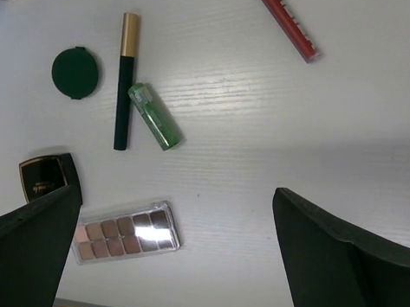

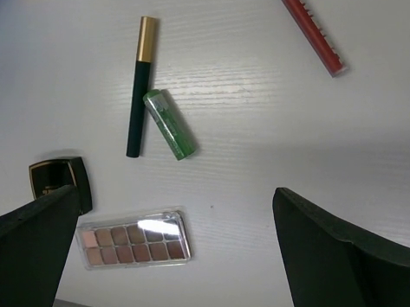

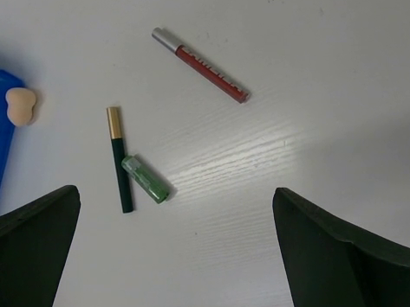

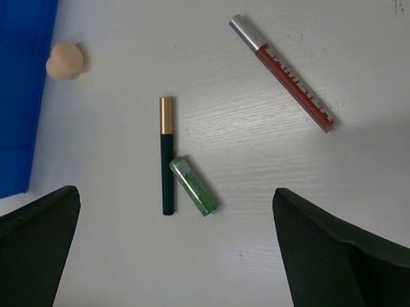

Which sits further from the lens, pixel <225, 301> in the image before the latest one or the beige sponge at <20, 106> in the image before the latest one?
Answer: The beige sponge at <20, 106> in the image before the latest one is further.
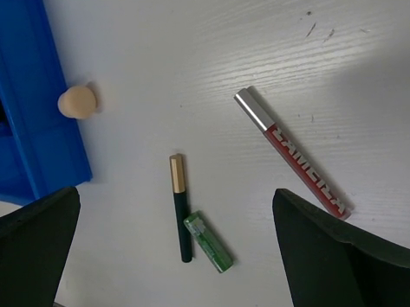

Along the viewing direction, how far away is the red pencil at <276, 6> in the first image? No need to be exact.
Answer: About 27 cm.
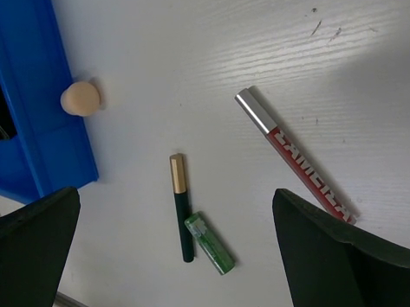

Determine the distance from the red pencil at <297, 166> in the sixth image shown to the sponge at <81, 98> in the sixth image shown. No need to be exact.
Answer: 25 cm or so.
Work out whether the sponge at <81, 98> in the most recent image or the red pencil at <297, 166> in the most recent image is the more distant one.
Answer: The sponge lies farther out.
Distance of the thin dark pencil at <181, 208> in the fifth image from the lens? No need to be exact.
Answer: That's 37 cm.
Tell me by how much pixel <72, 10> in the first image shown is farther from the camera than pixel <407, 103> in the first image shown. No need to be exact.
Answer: About 8 cm further away.
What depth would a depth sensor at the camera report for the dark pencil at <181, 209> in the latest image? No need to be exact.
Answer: The camera is 36 cm from the dark pencil at <181, 209> in the latest image.
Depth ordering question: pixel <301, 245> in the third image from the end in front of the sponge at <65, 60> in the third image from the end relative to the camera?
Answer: Yes.
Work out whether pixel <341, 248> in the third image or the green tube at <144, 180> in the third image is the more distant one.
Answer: That would be the green tube at <144, 180> in the third image.
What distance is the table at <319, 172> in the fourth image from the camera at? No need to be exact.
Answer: Maybe 30 cm.
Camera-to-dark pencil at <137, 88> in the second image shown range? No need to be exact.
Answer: The dark pencil at <137, 88> in the second image shown sits about 31 cm away.
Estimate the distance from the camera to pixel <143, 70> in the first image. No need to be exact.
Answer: Looks like 32 cm.
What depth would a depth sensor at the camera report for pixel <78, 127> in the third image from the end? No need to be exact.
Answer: Pixel <78, 127> in the third image from the end sits about 45 cm away.
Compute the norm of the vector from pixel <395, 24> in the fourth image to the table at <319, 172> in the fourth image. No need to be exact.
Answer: Roughly 13 cm.
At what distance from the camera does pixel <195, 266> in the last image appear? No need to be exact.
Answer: Estimated at 40 cm.
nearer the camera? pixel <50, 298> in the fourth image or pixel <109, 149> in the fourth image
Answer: Pixel <50, 298> in the fourth image is closer.
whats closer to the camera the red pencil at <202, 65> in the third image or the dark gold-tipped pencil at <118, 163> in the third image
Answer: That's the red pencil.
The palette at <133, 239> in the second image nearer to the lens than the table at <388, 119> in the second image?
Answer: No.
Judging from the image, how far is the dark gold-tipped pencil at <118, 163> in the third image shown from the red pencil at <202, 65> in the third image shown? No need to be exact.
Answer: They're about 16 cm apart.
